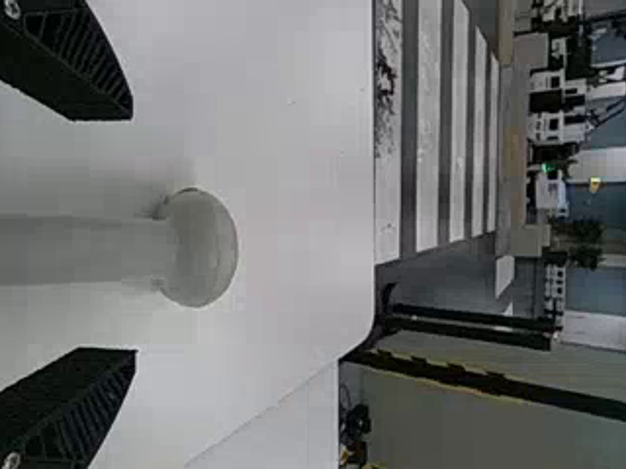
Is it more than 9 in from the camera to point (x=321, y=223)?
A: No B: Yes
-> B: Yes
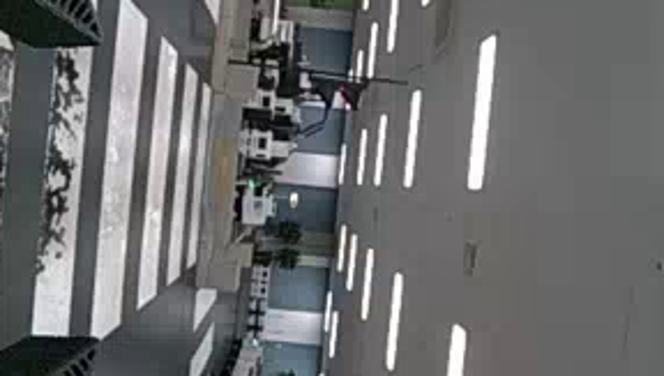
Is it more than 980 in from the camera to point (x=370, y=116)?
A: No B: Yes
-> A: No
